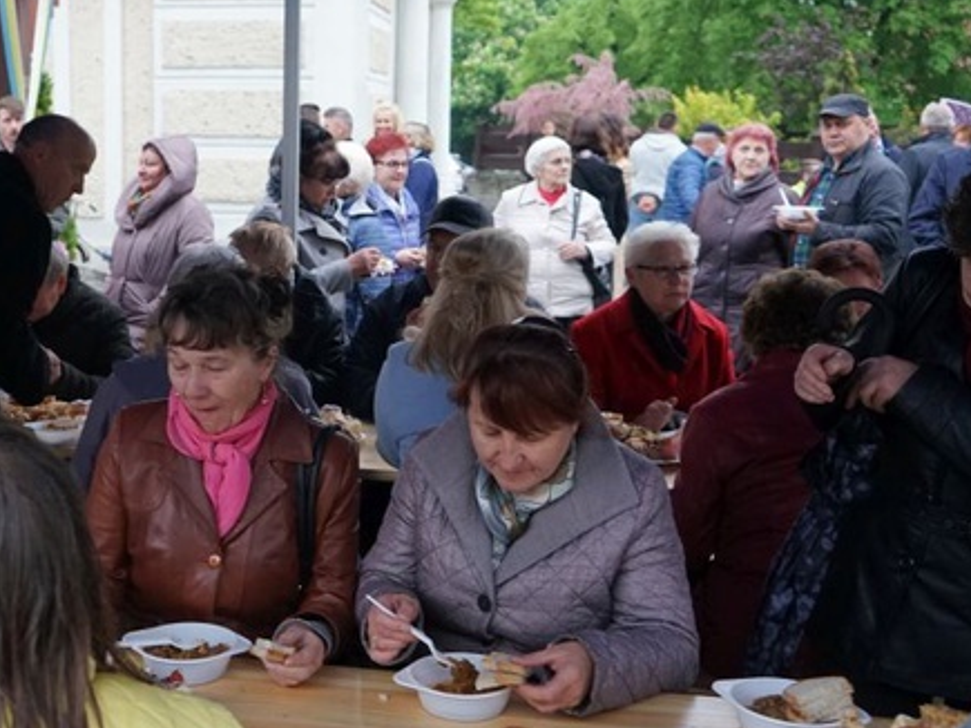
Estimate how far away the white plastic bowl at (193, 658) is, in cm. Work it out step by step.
Endpoints: (118, 646), (252, 646)
Physical size ≈ 24.3 cm
Apparent size = 252 − 118 = 134 px
Focal length ≈ 1390 px
Distance from the camera = focal length × physical size ÷ apparent size = 1390 × 24.3 ÷ 134 = 252.1 cm
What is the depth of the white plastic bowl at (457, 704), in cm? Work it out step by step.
Endpoints: (393, 676), (511, 695)
Physical size ≈ 19.4 cm
Apparent size = √((511 − 393)² + (695 − 676)²) = 120 px
Distance from the camera = focal length × physical size ÷ apparent size = 1390 × 19.4 ÷ 120 = 224.7 cm
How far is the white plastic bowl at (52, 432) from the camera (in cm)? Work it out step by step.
Endpoints: (22, 424), (82, 423)
Physical size ≈ 20.6 cm
Apparent size = √((82 − 22)² + (424 − 423)²) = 60 px
Distance from the camera = focal length × physical size ÷ apparent size = 1390 × 20.6 ÷ 60 = 477.2 cm
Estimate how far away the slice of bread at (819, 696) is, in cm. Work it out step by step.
Endpoints: (783, 698), (854, 690)
Physical size ≈ 11.5 cm
Apparent size = √((854 − 783)² + (698 − 690)²) = 71 px
Distance from the camera = focal length × physical size ÷ apparent size = 1390 × 11.5 ÷ 71 = 225.1 cm
